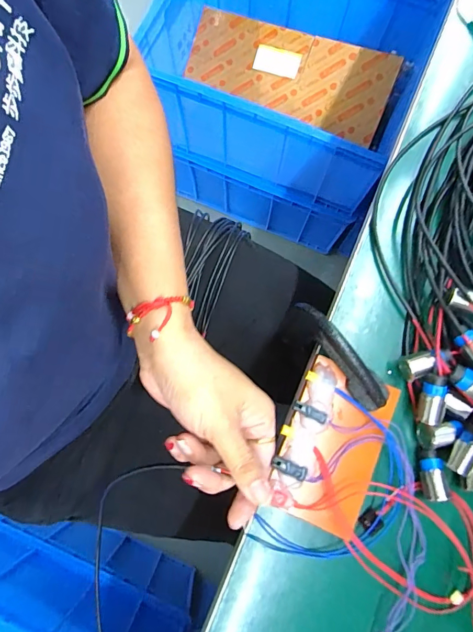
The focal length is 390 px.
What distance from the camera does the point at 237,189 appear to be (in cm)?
102.5

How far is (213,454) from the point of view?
11.41 inches

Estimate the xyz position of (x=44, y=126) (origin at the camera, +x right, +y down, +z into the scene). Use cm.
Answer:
(-9.1, -9.0, 18.6)

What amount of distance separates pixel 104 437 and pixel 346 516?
26.3 centimetres

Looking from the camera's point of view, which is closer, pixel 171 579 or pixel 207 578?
pixel 171 579

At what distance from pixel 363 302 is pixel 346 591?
0.22 meters

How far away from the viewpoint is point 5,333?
0.19 meters

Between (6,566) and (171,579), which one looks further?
(171,579)

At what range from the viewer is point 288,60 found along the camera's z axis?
2.814ft

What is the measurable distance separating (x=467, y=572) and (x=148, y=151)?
387 mm

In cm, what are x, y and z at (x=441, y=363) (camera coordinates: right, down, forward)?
(15.5, 3.6, 29.6)

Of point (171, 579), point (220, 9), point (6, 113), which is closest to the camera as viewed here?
point (6, 113)

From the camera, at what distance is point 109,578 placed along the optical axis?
2.459 ft

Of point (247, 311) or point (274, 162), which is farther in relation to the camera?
point (274, 162)

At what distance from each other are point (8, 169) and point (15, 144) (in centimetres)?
1.2

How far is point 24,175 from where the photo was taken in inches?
7.03

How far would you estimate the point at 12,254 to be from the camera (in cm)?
18.2

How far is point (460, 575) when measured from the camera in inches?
11.31

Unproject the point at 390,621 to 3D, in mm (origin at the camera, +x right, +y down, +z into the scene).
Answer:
(105, 209, 268)

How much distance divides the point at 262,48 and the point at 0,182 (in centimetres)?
88.6

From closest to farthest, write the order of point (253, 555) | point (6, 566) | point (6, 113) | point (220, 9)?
point (6, 113), point (253, 555), point (6, 566), point (220, 9)

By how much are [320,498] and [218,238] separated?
0.31m

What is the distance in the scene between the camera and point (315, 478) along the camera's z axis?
11.41 inches
